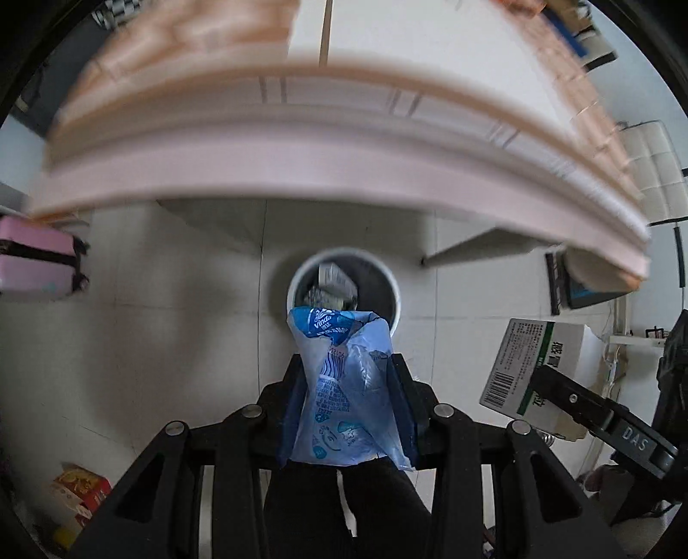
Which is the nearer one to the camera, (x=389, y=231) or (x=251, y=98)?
(x=251, y=98)

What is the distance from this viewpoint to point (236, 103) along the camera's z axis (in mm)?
106

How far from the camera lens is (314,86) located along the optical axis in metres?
0.111

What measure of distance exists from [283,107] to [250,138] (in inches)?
0.96

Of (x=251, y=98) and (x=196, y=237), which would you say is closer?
(x=251, y=98)

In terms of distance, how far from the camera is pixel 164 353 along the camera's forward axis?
70.8cm

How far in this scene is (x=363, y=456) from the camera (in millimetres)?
101

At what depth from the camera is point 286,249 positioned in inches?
31.00

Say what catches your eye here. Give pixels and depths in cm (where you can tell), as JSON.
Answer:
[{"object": "crumpled blue plastic wrapper", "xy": [344, 387], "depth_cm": 10.7}, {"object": "round white trash bin", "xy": [394, 286], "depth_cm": 58.3}, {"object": "pink suitcase", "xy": [35, 262]}]

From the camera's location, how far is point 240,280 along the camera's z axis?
0.761 metres

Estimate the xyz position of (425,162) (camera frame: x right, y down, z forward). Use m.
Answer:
(0.045, -0.071, 0.128)

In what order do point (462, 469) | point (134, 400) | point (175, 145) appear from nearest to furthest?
1. point (462, 469)
2. point (175, 145)
3. point (134, 400)

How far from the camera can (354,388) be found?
10.6 cm

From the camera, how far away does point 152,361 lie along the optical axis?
698 millimetres

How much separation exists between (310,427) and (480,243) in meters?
0.568

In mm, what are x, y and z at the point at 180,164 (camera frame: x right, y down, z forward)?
(-89, -69, 110)

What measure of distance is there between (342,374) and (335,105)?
5.29 inches

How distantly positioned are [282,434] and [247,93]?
0.158 meters
